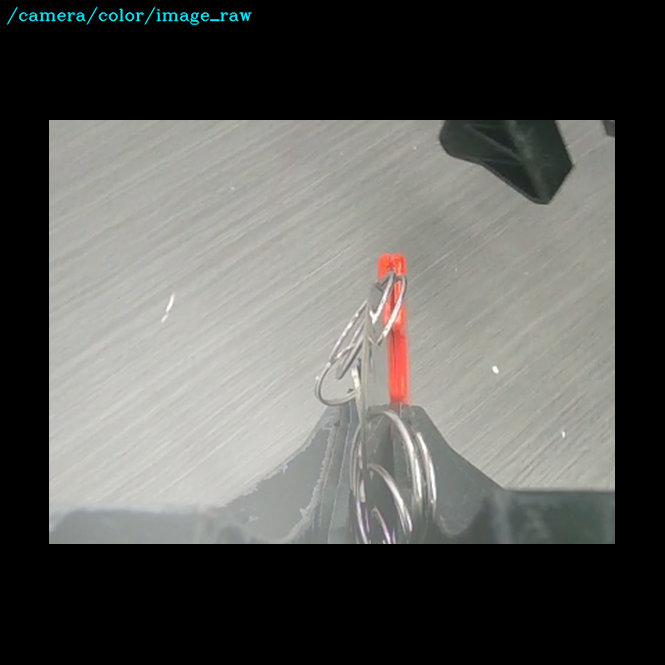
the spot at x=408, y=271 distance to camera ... 40.7 cm
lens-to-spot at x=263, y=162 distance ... 46.1 cm
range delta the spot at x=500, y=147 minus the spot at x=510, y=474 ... -10.3 cm
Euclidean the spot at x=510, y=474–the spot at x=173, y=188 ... 34.0 cm
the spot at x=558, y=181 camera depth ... 22.0 cm
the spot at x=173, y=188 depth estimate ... 45.8 cm
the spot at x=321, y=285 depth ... 40.8 cm
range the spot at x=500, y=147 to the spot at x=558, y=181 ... 3.1 cm
